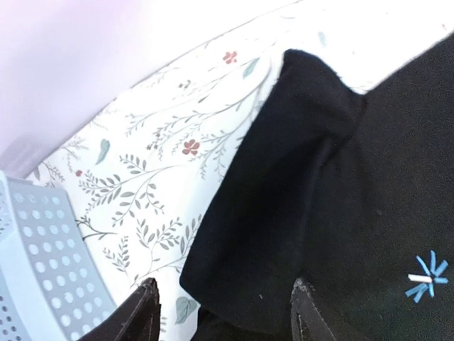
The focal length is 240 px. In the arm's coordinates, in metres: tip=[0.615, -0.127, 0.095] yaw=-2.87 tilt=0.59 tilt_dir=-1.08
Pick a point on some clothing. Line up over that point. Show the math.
Clothing: pixel (335, 193)
Going straight down, the gripper lands at: (242, 251)
Offset right in the picture ≈ 0.074 m
Offset up in the picture ≈ 0.044 m
Picture right, in the arm's axes = (cos(yaw), sin(yaw)) = (cos(-2.87), sin(-2.87)) = (-0.963, -0.268)
Picture up, in the arm's axes = (-sin(yaw), cos(yaw)) = (0.268, -0.963)
Move = offset right × picture right + offset up × picture up = 0.074 × (-0.963, -0.268) + 0.044 × (0.268, -0.963) = (-0.059, -0.062) m
Target = tip + move = (0.615, -0.127) + (-0.059, -0.062) = (0.556, -0.189) m
Length of the move = √((-0.059)² + (-0.062)²) = 0.086 m
Lined up before the move (within 0.02 m)? 0.086 ≥ 0.02, so no
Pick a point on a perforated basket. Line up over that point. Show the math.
Perforated basket: pixel (55, 298)
Going straight down, the gripper lands at: (242, 251)
Offset right in the picture ≈ -0.132 m
Offset up in the picture ≈ -0.040 m
Picture right, in the arm's axes = (cos(yaw), sin(yaw)) = (cos(-2.87), sin(-2.87)) = (-0.963, -0.268)
Picture up, in the arm's axes = (-sin(yaw), cos(yaw)) = (0.268, -0.963)
Move = offset right × picture right + offset up × picture up = -0.132 × (-0.963, -0.268) + (-0.040) × (0.268, -0.963) = (0.116, 0.074) m
Target = tip + move = (0.615, -0.127) + (0.116, 0.074) = (0.731, -0.053) m
Length of the move = √(0.116² + 0.074²) = 0.138 m
Lined up before the move (within 0.02 m)? 0.138 ≥ 0.02, so no
